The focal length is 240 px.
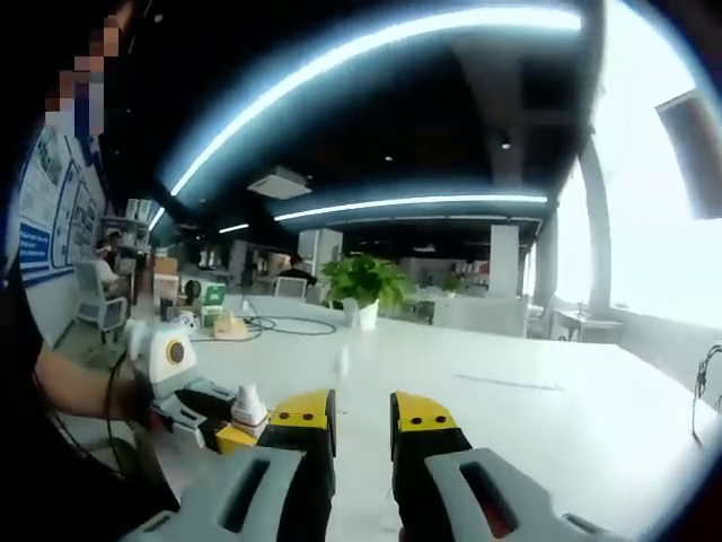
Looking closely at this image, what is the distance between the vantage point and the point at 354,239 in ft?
18.53

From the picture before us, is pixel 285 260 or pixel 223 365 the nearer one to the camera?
pixel 223 365

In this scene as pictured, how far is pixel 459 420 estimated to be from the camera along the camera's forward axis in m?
0.33

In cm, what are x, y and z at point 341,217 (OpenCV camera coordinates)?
(-67.4, -140.6, 526.6)

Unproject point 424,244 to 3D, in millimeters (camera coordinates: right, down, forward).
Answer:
(1236, -813, 5409)

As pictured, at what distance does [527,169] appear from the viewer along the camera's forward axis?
2.62m

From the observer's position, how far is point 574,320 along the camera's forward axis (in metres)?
1.33

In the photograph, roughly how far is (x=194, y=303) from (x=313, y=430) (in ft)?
2.93

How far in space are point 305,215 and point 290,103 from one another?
3174 millimetres

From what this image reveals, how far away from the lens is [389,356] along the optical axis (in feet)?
2.25

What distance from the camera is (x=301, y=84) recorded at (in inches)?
68.98

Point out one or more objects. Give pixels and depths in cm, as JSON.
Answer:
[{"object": "potted plant", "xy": [363, 282], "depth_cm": 94.2}]

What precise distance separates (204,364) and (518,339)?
3.993ft

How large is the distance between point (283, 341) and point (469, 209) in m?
4.65

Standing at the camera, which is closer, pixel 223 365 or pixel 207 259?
pixel 223 365

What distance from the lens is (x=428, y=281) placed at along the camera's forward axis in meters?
5.33

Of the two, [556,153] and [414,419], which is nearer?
[414,419]

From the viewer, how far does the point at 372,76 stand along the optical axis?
5.443 feet
